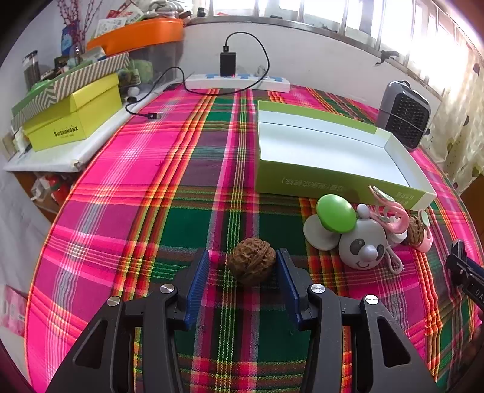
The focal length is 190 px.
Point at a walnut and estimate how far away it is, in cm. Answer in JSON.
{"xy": [251, 264], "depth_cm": 10.4}
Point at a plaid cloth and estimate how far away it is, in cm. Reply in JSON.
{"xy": [169, 193], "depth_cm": 16.1}
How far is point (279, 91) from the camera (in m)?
0.381
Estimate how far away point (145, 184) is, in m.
0.167
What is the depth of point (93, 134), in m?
0.247
